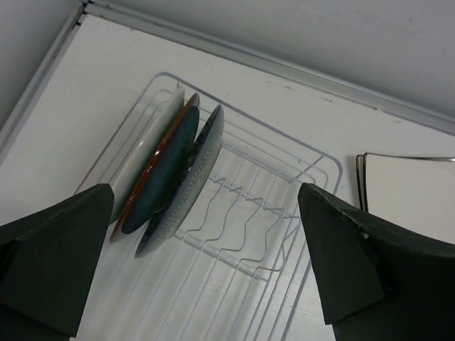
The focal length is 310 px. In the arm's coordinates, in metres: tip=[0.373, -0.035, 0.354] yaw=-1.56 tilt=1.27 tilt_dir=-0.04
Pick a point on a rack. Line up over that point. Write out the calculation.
Rack: pixel (225, 279)
Where the gripper would land: (177, 250)
Gap right in the image ≈ 0.074 m
Gap up in the image ≈ -0.042 m
Image right, in the arm's axes = (cos(yaw), sin(yaw)) = (cos(-1.56), sin(-1.56)) = (0.011, -1.000)
Image up, in the arm's axes = (-sin(yaw), cos(yaw)) = (1.000, 0.011)
Move = gap right × image right + gap up × image up = 0.074 × (0.011, -1.000) + (-0.042) × (1.000, 0.011) = (-0.041, -0.074) m
New position = tip + move = (0.373, -0.035) + (-0.041, -0.074) = (0.332, -0.109) m
Length of the move = √((-0.041)² + (-0.074)²) = 0.085 m
Lined up to begin with (within 0.02 m)? 0.085 ≥ 0.02, so no
